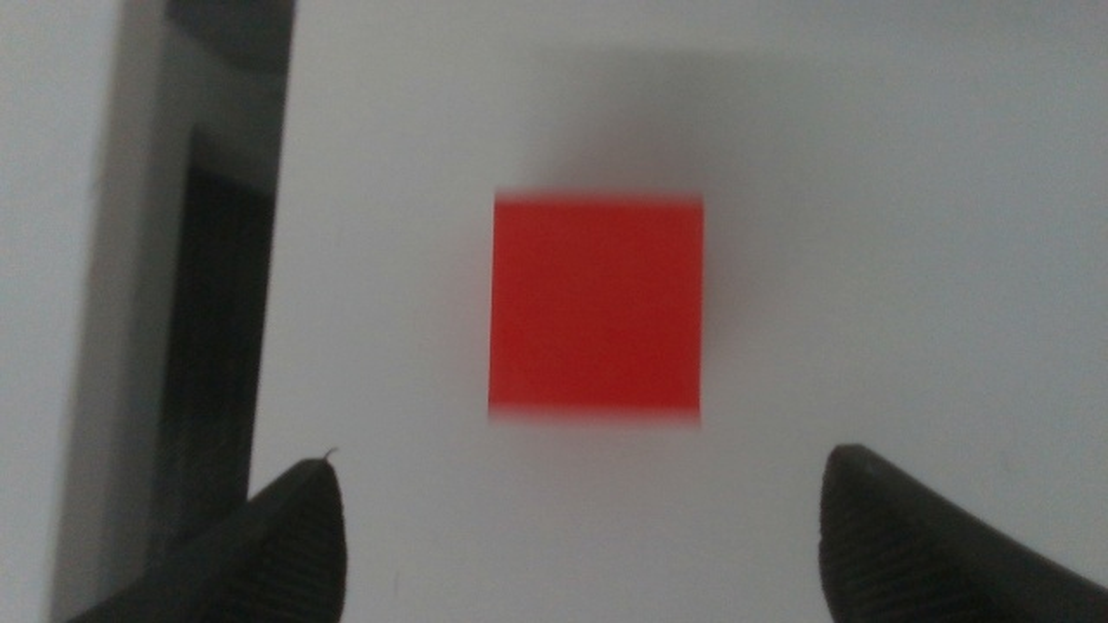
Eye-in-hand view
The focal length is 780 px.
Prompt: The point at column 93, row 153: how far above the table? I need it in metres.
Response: It's 0.000 m up.

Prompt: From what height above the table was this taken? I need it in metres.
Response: The camera is at 0.242 m.

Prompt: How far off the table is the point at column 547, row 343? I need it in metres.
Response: Its height is 0.058 m.

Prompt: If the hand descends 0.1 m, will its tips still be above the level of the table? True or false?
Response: True.

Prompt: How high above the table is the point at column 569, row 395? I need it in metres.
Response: Its height is 0.058 m.

